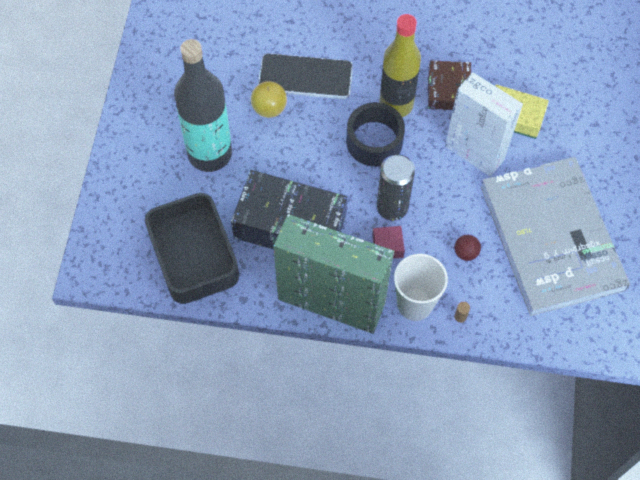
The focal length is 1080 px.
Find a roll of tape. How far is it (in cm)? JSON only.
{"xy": [378, 116], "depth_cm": 181.5}
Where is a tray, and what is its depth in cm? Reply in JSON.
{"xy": [192, 248], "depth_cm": 173.0}
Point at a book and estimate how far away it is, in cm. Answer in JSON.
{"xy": [554, 236], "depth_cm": 171.6}
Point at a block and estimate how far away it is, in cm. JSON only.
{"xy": [390, 239], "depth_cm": 171.0}
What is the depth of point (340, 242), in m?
1.512
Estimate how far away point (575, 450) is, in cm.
251.6
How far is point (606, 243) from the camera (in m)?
1.711
